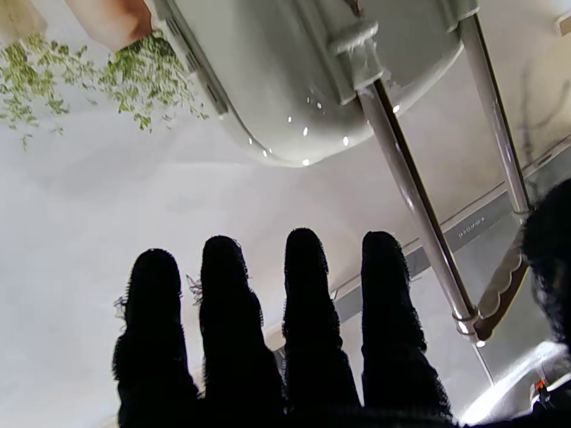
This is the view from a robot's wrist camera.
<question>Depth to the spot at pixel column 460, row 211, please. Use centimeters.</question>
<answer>I'd say 54.4 centimeters.</answer>
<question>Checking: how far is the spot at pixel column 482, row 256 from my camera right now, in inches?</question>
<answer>The depth is 22.7 inches.</answer>
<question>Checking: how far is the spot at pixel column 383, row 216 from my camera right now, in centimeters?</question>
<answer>Around 51.5 centimeters.</answer>
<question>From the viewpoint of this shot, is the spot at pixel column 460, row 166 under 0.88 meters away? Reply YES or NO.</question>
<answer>YES.</answer>
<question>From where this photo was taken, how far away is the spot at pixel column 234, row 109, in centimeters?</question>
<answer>17.5 centimeters, roughly.</answer>
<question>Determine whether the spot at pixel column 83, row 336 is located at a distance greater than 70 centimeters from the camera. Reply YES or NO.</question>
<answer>NO.</answer>
